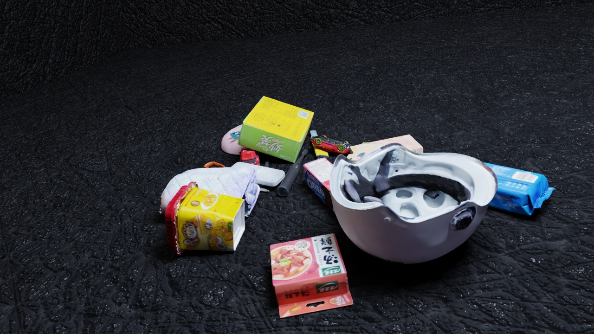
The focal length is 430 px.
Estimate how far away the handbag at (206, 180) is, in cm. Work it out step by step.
Edge pixels: (164, 188), (259, 192)
Real size across the line of sight ≈ 20.7 cm
Apparent size = sqrt((259 - 164)^2 + (192 - 188)^2) = 95 px
Distance from the camera = focal length * real size / apparent size = 430 * 20.7 / 95 = 93.7 cm
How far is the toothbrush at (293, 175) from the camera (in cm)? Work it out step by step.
Edge pixels: (305, 148), (279, 196)
Real size across the line of sight ≈ 12.9 cm
Apparent size = sqrt((305 - 279)^2 + (196 - 148)^2) = 55 px
Distance from the camera = focal length * real size / apparent size = 430 * 12.9 / 55 = 100.9 cm
